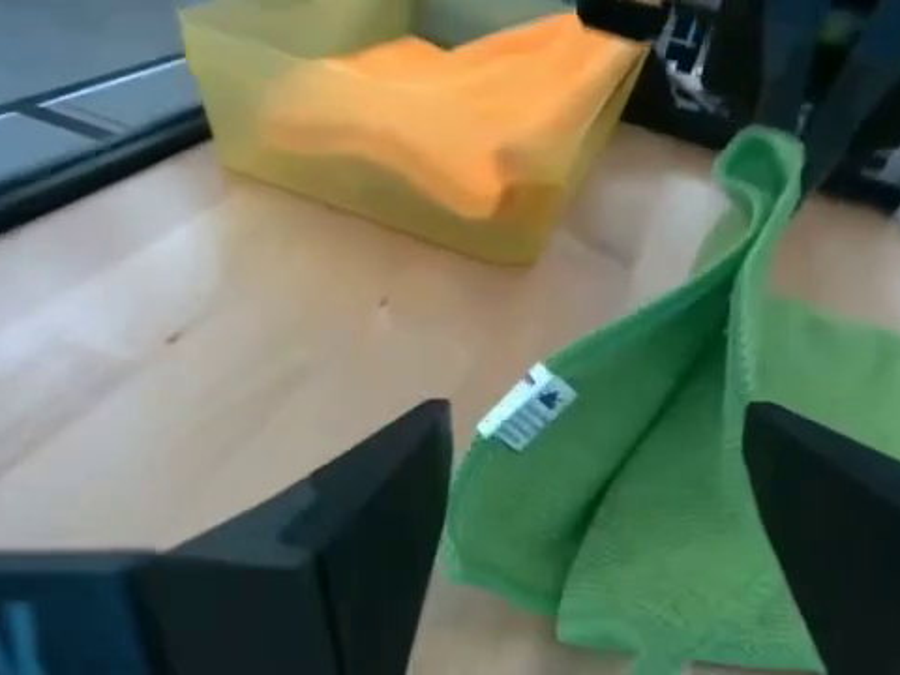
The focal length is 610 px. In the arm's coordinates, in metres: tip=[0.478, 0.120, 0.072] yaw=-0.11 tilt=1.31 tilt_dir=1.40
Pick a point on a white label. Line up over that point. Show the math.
White label: at (529, 407)
Spot straight below the gripper: (505, 659)
Gap right in the picture ≈ -0.007 m (as if seen from straight overhead; perspective puts the point's pixel right of the landing spot)
Gap up in the picture ≈ 0.028 m
Picture right, in the arm's axes = (cos(yaw), sin(yaw)) = (cos(-0.11), sin(-0.11)) = (0.994, -0.110)
Picture up, in the arm's axes = (-sin(yaw), cos(yaw)) = (0.110, 0.994)
Move = gap right · picture right + gap up · picture up = -0.007 · (0.994, -0.110) + 0.028 · (0.110, 0.994) = (-0.004, 0.029) m
New position = tip + move = (0.478, 0.120) + (-0.004, 0.029) = (0.474, 0.149) m
Distance to move = √((-0.004)² + 0.029²) = 0.029 m
Lined up to begin with (within 0.02 m)? 0.029 ≥ 0.02, so no
